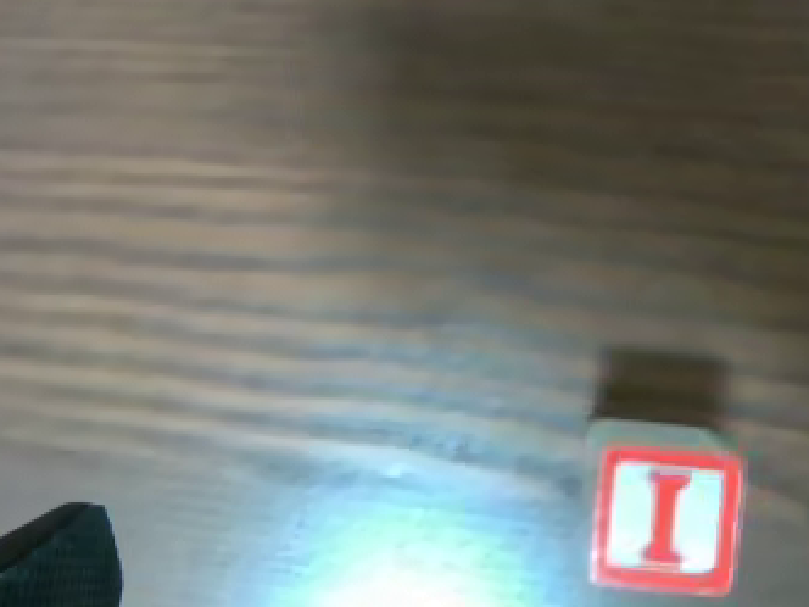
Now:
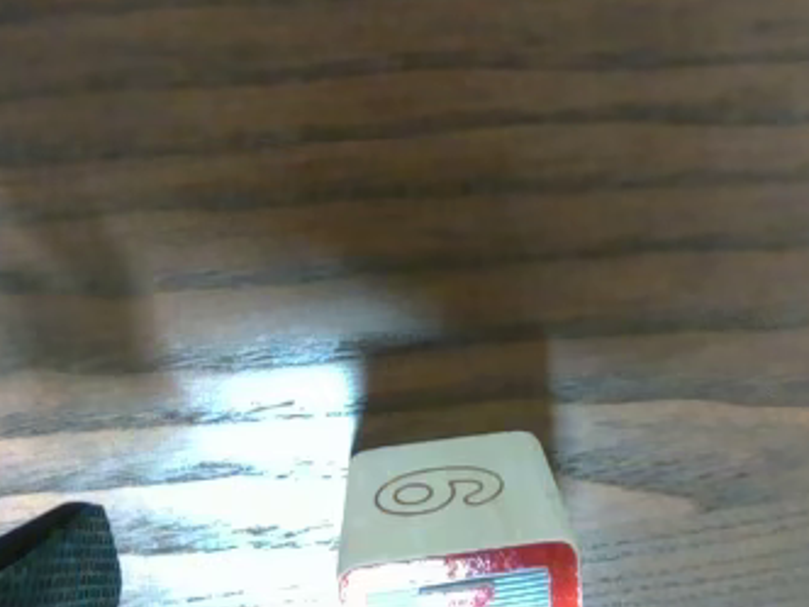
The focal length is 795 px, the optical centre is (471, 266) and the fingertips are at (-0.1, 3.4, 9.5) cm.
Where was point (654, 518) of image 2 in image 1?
[780, 514]
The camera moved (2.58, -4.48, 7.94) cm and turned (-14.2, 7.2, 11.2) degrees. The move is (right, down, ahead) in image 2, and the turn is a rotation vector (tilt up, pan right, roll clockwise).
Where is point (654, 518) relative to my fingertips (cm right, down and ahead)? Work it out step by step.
Same point in image 1: (780, 514)
Lens distortion: small
Without the rotation = (780, 514) rotated by (14.2, -7.2, -11.2) degrees = (682, 255)
Parallax in y = 255 - 518 = -263 px
Pixels from centre = 255 - 266 = -11 px
Depth = (focal length * move down - pixels from centre * move ahead) / parallax = (795 * (-4.48) - (-11) * 7.94) / (-263) = (-3561.6 - (-87.34)) / (-263) = -3474.26 / (-263) = 13.2 cm
Right of the camera = (x - centre x) * depth / focal length = (654 - 471) * 13.2 / 795 = 3.0 cm
Down from the camera = (y - centre y) * depth / focal length = (518 - 266) * 13.2 / 795 = 4.2 cm
Offset = (right, down, depth) - fingertips = (3.0, 4.2, 13.2) - (-0.1, 3.4, 9.5) = (3.1, 0.8, 3.7) cm
Between the fingers? no
